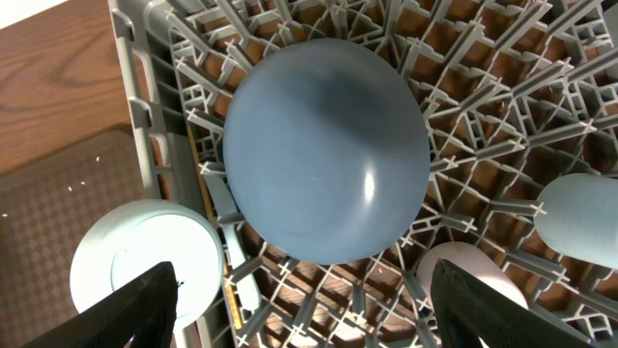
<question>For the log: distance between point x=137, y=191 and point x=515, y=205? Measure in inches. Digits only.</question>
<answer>16.5</answer>
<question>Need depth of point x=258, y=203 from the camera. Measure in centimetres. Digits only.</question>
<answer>26.8</answer>
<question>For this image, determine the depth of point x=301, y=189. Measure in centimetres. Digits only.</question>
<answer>24.0</answer>
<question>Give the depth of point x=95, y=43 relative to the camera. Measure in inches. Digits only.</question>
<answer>16.7</answer>
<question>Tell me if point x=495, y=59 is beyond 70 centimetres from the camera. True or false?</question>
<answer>false</answer>
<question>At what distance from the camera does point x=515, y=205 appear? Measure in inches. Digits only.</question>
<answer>10.8</answer>
